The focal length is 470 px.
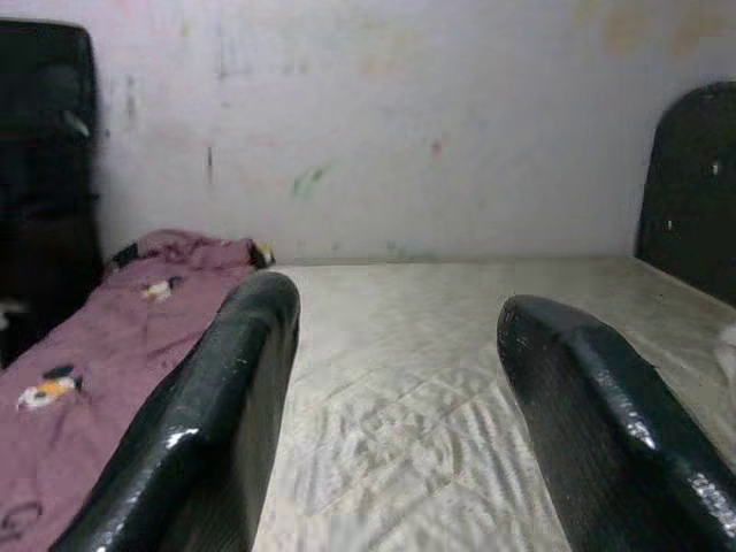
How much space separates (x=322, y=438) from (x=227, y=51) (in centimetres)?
108.0

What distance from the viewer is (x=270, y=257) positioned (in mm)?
1425

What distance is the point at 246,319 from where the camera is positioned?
75 mm

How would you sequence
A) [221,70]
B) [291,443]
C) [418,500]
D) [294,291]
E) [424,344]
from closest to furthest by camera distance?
[294,291]
[418,500]
[291,443]
[424,344]
[221,70]

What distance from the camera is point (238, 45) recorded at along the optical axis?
4.184 ft

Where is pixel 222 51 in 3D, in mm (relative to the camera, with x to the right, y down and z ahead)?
(-408, -618, 1280)

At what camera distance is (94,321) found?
42.08 inches

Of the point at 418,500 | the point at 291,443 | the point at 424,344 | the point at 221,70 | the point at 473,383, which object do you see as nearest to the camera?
the point at 418,500

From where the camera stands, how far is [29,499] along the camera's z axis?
61.1cm

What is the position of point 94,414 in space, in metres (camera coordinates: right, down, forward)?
(-0.456, 0.230, 0.770)

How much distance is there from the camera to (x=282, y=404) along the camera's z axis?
0.089 metres

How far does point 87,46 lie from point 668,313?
64.57 inches

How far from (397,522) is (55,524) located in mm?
417

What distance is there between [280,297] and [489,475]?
25.92 inches

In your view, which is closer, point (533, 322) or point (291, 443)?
point (533, 322)

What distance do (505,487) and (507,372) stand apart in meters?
0.619

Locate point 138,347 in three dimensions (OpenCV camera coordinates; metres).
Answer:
(-0.473, 0.148, 0.951)

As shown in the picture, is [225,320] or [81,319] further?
[81,319]

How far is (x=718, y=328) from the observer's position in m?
1.013

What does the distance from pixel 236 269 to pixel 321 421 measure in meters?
0.675

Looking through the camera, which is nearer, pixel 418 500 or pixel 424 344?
pixel 418 500

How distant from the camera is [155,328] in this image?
1023mm

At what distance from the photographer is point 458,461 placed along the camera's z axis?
68.1cm
